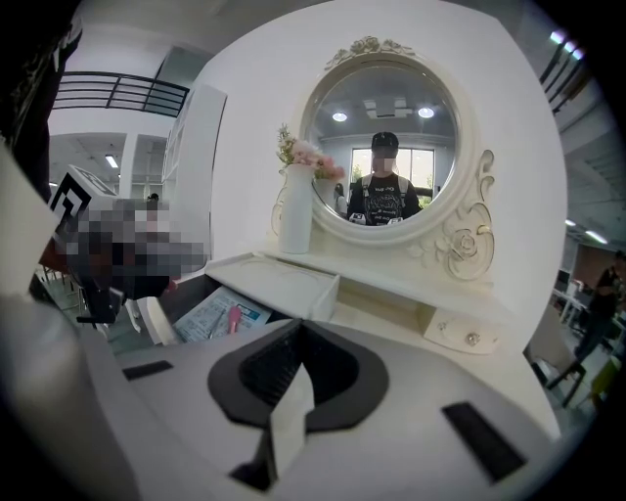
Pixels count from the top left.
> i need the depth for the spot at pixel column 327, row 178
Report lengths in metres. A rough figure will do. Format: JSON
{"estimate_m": 0.48}
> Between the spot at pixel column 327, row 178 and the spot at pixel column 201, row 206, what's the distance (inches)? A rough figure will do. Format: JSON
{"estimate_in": 36}
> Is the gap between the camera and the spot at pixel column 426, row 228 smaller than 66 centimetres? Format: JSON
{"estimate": true}
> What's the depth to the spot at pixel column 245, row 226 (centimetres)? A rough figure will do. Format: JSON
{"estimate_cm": 68}
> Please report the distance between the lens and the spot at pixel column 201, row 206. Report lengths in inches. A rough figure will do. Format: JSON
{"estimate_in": 35}
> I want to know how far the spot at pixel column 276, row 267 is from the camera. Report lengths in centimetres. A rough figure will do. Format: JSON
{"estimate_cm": 33}
